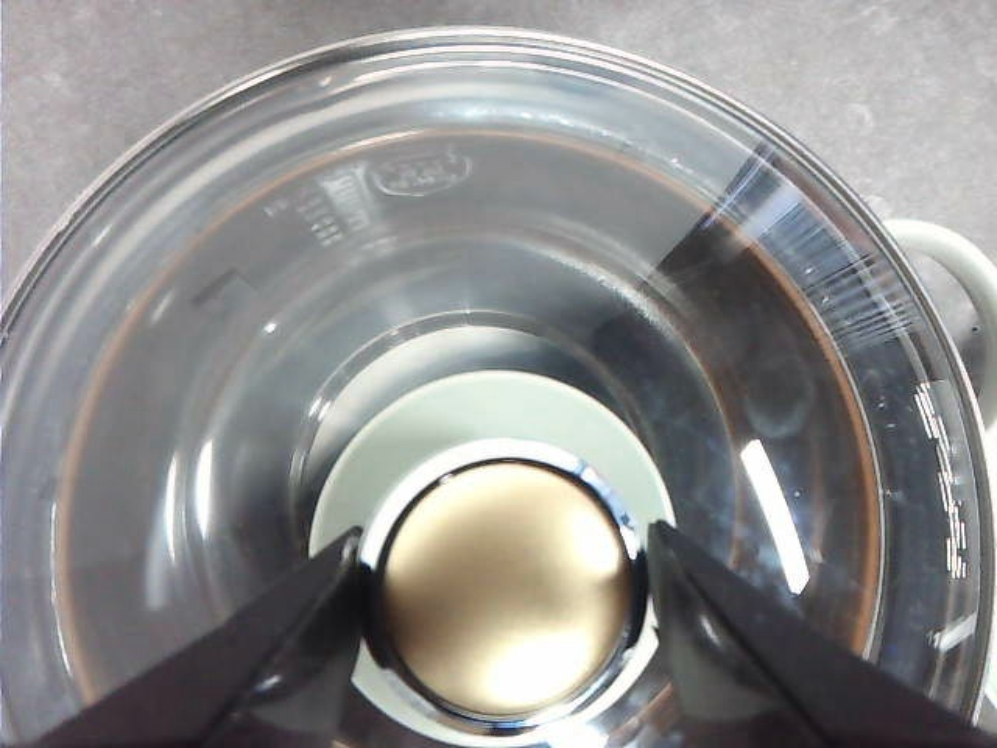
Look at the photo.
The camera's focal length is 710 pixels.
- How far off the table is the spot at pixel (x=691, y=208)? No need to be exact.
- approximately 12 centimeters
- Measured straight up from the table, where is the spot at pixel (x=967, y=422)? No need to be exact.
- approximately 14 centimeters
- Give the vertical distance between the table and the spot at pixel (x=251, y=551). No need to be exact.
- approximately 4 centimeters
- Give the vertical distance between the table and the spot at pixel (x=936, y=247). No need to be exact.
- approximately 12 centimeters
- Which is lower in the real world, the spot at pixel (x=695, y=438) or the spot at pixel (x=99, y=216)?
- the spot at pixel (x=695, y=438)
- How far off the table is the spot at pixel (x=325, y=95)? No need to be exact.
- approximately 14 centimeters
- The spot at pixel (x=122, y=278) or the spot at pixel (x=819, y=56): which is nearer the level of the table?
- the spot at pixel (x=819, y=56)
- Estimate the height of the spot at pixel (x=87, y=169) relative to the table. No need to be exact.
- approximately 0 centimeters
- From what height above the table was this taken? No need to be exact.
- approximately 31 centimeters
